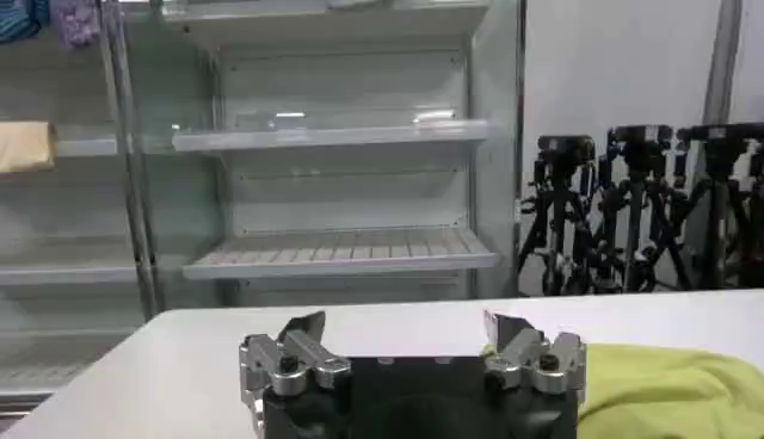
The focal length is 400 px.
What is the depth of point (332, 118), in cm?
145.1
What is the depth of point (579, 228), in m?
1.137
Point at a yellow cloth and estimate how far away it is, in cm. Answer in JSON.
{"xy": [28, 148], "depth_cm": 105.0}
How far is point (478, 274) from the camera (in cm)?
134.9
